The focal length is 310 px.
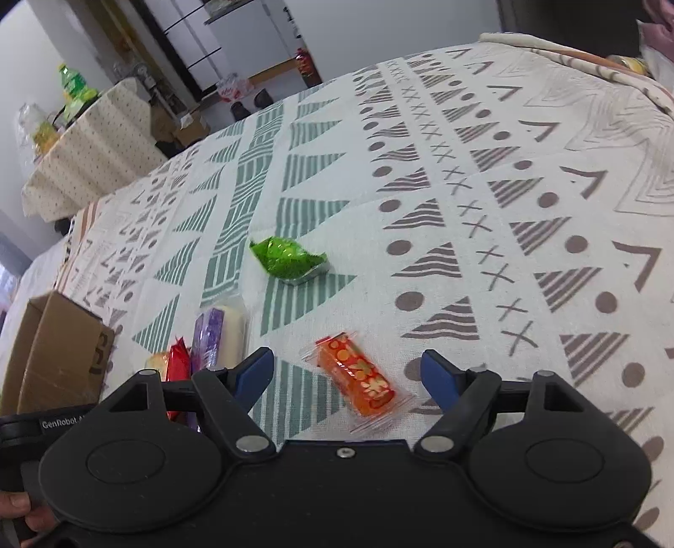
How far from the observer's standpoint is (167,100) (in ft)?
8.24

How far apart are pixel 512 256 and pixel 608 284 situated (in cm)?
7.1

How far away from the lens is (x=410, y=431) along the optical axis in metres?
0.15

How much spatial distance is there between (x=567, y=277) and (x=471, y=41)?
1535 mm

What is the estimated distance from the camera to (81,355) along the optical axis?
238 mm

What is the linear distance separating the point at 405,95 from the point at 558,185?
0.24m

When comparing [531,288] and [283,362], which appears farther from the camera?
[283,362]

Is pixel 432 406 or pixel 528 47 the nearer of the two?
pixel 432 406

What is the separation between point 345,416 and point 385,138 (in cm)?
27.5

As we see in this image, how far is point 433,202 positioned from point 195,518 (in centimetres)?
24.9

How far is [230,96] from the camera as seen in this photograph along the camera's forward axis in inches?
84.45

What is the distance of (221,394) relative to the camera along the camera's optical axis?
7.6cm

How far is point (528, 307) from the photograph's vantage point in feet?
0.54

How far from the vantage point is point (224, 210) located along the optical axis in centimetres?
35.4

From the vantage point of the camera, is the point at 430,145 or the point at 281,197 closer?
the point at 430,145

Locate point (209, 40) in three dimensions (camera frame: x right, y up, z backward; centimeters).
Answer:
(-135.2, 233.9, -223.5)

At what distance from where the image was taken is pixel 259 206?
324 millimetres

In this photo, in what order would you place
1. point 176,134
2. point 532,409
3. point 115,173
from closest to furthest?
point 532,409 → point 115,173 → point 176,134

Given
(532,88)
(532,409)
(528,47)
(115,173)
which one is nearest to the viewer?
(532,409)

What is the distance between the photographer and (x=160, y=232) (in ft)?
1.30

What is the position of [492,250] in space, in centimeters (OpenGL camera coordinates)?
(10.0, 1.8, -19.8)

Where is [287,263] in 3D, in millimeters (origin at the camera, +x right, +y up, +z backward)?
(-42, 10, -224)

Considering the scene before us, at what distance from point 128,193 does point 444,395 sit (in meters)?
0.78
